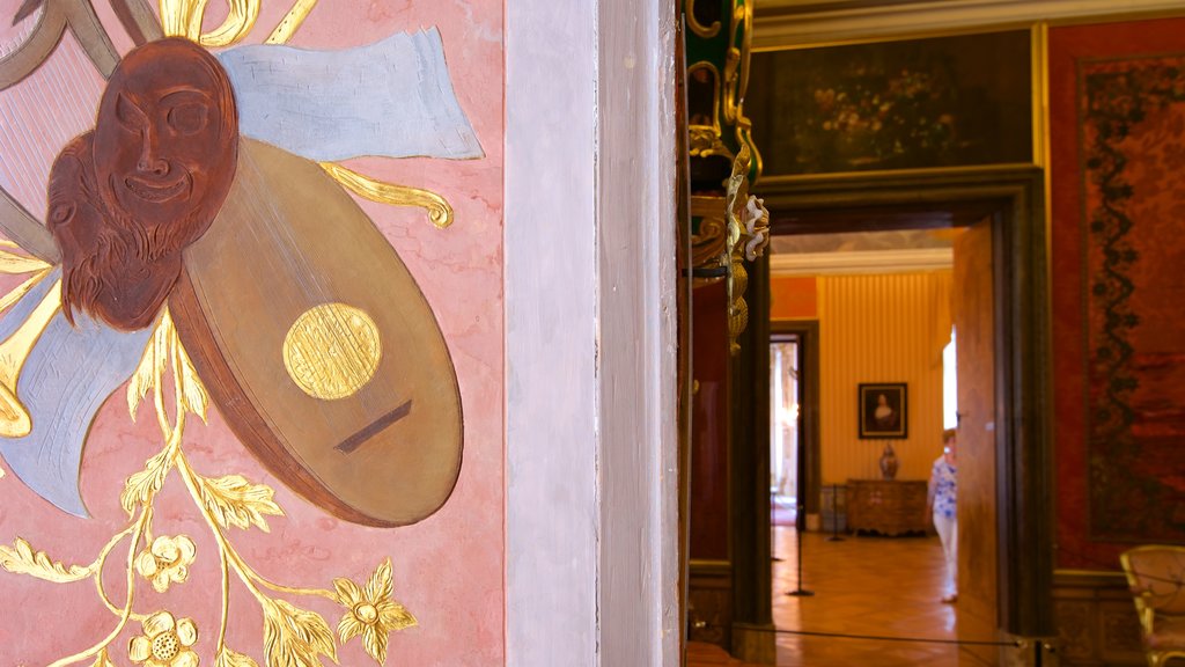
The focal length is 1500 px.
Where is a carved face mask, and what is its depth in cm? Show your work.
Position in the image: (167, 144)
Opposite edges: (157, 257), (171, 39)
Span in the image = √((171 - 157)² + (257 - 39)²) = 218 px
Real span ≈ 22.0 cm
Depth = focal length × real span / span in the image = 1500 × 22.0 / 218 = 151.4 cm
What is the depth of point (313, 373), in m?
1.50
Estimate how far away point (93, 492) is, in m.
1.51
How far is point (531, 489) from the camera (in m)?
1.47
